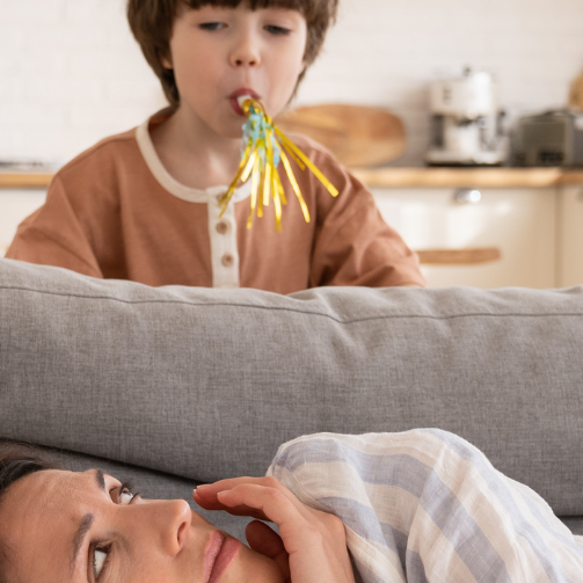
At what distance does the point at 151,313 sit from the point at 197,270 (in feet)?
2.33

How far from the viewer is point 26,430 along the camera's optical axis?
4.16 feet

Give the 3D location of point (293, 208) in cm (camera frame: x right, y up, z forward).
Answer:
(0, 13, 212)

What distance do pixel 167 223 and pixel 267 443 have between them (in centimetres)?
80

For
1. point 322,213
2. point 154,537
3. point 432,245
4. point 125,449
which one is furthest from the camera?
point 432,245

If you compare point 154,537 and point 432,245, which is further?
point 432,245

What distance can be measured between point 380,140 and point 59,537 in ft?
14.7

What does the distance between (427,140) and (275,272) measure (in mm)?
3584

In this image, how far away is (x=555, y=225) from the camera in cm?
512

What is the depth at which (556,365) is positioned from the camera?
1387 millimetres

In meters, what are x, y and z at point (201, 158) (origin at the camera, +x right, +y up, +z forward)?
(-0.14, 0.20, 2.10)

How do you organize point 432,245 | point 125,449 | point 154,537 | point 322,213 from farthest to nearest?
point 432,245 → point 322,213 → point 125,449 → point 154,537

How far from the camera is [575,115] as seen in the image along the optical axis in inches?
205

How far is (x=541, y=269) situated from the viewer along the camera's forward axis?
201 inches

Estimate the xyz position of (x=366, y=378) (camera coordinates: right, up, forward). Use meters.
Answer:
(0.07, -0.08, 1.34)

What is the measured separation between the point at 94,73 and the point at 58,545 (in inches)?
172

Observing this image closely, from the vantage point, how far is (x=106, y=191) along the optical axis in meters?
2.07

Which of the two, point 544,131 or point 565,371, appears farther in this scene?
point 544,131

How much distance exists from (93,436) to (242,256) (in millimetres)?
795

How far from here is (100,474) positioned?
44.4 inches

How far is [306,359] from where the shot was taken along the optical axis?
1335 millimetres

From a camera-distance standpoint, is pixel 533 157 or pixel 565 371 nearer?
pixel 565 371

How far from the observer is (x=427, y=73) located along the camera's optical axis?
18.2ft
